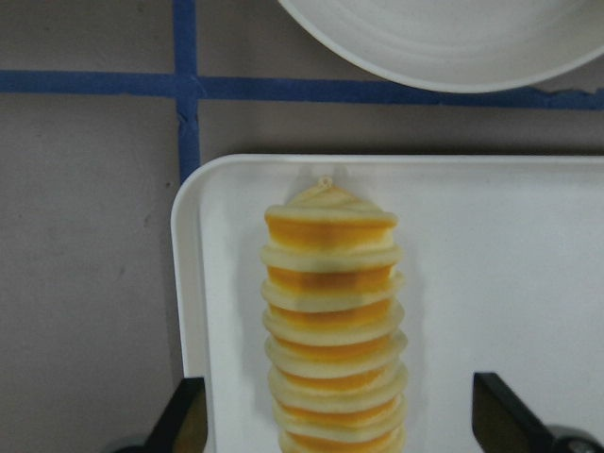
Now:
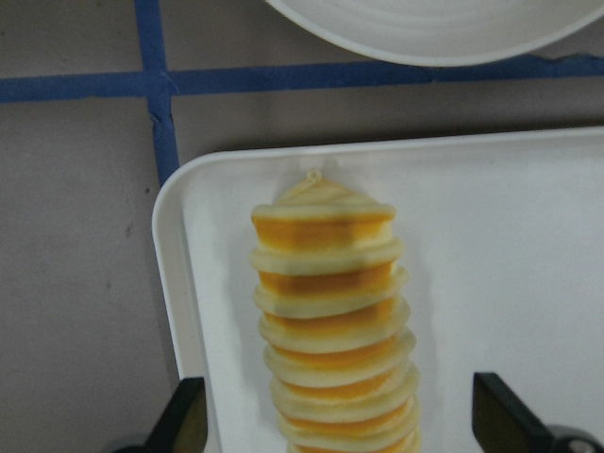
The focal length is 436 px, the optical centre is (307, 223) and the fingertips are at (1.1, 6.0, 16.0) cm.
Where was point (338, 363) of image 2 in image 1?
[335, 356]
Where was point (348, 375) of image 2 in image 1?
[344, 368]
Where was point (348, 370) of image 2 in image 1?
[344, 363]
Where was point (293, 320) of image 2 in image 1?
[297, 313]
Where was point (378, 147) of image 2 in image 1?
[386, 160]
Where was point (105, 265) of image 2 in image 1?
[120, 251]
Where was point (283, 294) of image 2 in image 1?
[289, 289]
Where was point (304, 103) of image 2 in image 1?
[321, 115]
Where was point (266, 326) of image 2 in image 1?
[270, 317]
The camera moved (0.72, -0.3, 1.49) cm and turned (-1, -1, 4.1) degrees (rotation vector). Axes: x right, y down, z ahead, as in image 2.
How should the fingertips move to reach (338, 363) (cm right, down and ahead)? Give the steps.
Same point in image 1: (335, 356)
Lens distortion: small
With the camera's turn undone = (335, 356) rotated by (1, 1, -4.1) degrees = (352, 345)
Parallax in y = 345 - 363 = -18 px
Pixels from centre = 345 - 223 = 122 px
Depth = (focal length · move down - pixels from centre · move ahead) / parallax = (436 · (-0.3) - 122 · 1.49) / (-18) = (-130.8 - 181.78) / (-18) = -312.58 / (-18) = 17.4 cm
Right of the camera = (x - centre x) · depth / focal length = (338 - 307) · 17.4 / 436 = 1.2 cm
Down from the camera = (y - centre y) · depth / focal length = (363 - 223) · 17.4 / 436 = 5.6 cm
From the fingertips = (right, down, depth) - fingertips = (1.2, 5.6, 17.4) - (1.1, 6.0, 16.0) = (0.1, -0.4, 1.4) cm
Between the fingers? maybe
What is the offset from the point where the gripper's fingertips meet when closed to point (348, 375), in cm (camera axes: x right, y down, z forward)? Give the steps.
Same point in image 1: (344, 368)
Lens distortion: small
With the camera's turn undone = (344, 368) rotated by (1, 1, -4.1) degrees = (361, 357)
Parallax in y = 357 - 375 = -18 px
Pixels from centre = 357 - 223 = 134 px
Depth = (focal length · move down - pixels from centre · move ahead) / parallax = (436 · (-0.3) - 134 · 1.49) / (-18) = (-130.8 - 199.66) / (-18) = -330.46 / (-18) = 18.4 cm
Right of the camera = (x - centre x) · depth / focal length = (348 - 307) · 18.4 / 436 = 1.7 cm
Down from the camera = (y - centre y) · depth / focal length = (375 - 223) · 18.4 / 436 = 6.4 cm
From the fingertips = (right, down, depth) - fingertips = (1.7, 6.4, 18.4) - (1.1, 6.0, 16.0) = (0.6, 0.4, 2.4) cm
Between the fingers? no
